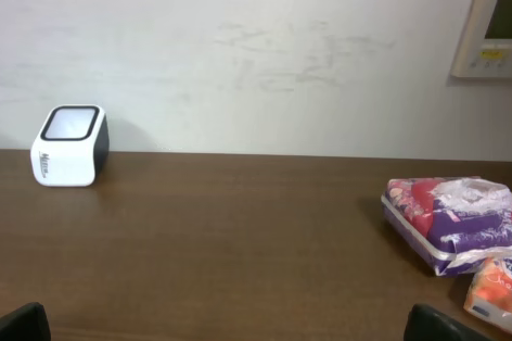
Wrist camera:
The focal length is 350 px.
find the forward offset of the small orange tissue pack from the fingertips along the approach axis
Round it.
0.17 meters.

How should I move, left or right, to get my gripper in line with the small orange tissue pack?
Right.

